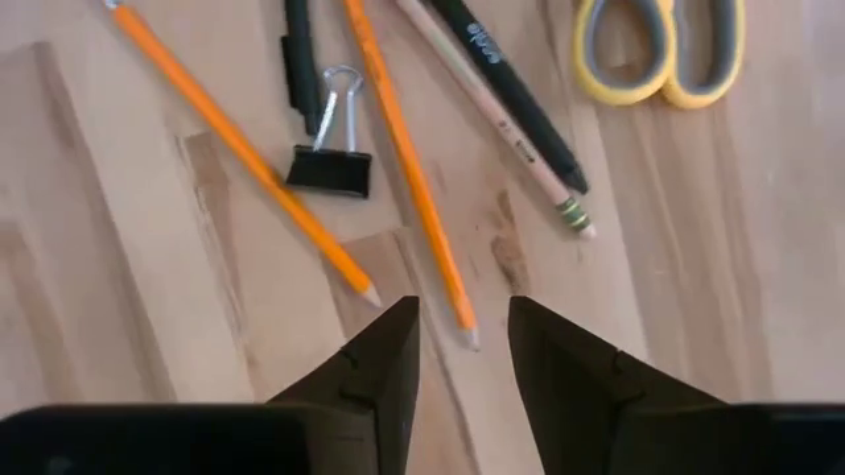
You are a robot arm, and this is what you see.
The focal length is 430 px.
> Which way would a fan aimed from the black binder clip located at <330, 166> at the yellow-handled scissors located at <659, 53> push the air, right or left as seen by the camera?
Right.
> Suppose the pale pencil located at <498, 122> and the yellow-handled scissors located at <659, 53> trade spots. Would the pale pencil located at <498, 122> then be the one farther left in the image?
No.
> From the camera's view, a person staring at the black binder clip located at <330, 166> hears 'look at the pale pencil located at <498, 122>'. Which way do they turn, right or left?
Right.
